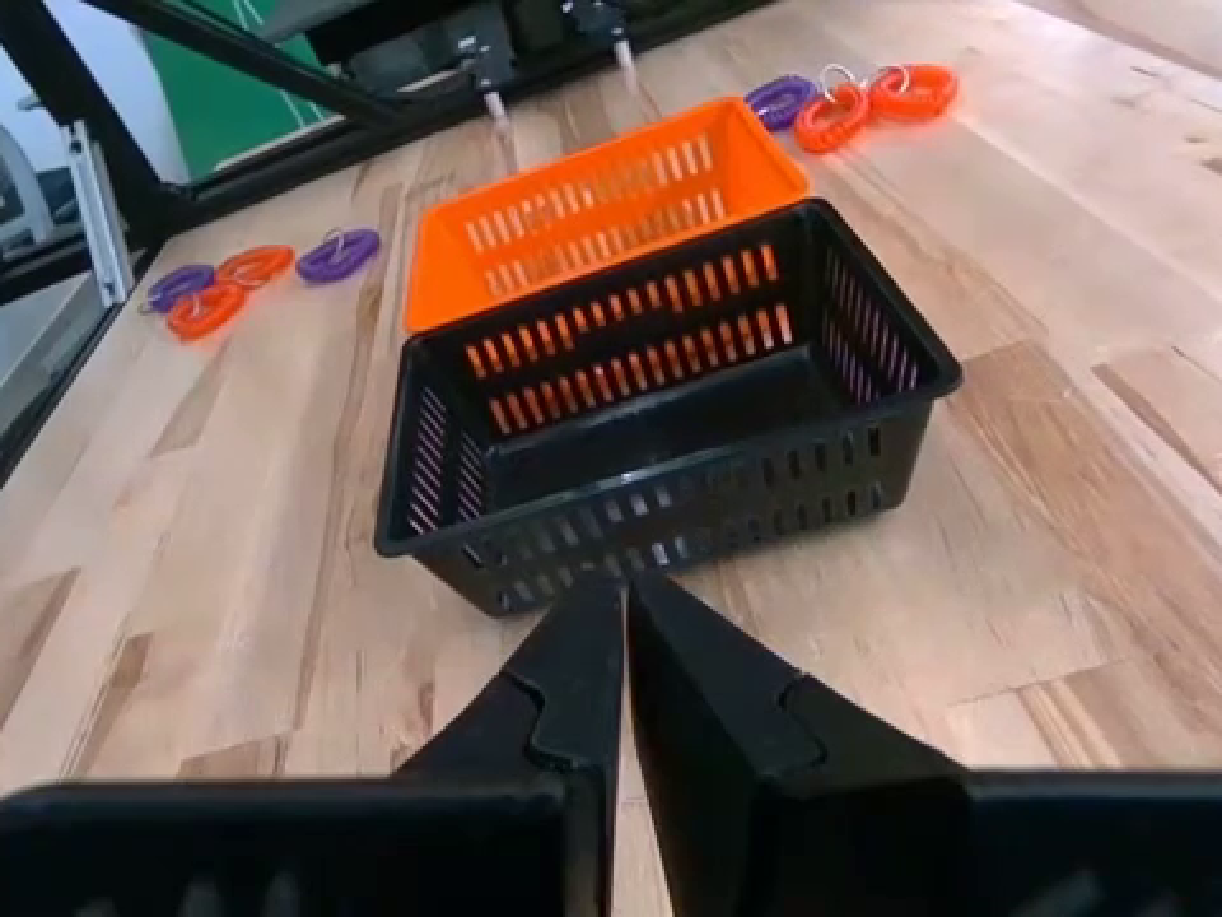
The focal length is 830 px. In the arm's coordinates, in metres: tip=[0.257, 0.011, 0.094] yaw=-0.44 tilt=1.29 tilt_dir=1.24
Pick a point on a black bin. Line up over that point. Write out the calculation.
Black bin: at (668, 421)
Going straight down, the gripper lands: below the image
Offset right in the image ~ -0.001 m
Offset up in the image ~ 0.171 m
Image right, in the arm's axes = (cos(yaw), sin(yaw)) = (cos(-0.44), sin(-0.44)) = (0.905, -0.426)
Image up, in the arm's axes = (-sin(yaw), cos(yaw)) = (0.426, 0.905)
Move = offset right * image right + offset up * image up = -0.001 * (0.905, -0.426) + 0.171 * (0.426, 0.905) = (0.072, 0.155) m
Target = tip + move = (0.257, 0.011) + (0.072, 0.155) = (0.329, 0.166) m
Distance to move = sqrt(0.072**2 + 0.155**2) = 0.171 m
Lined up before the move (within 0.02 m)? 0.171 >= 0.02, so no
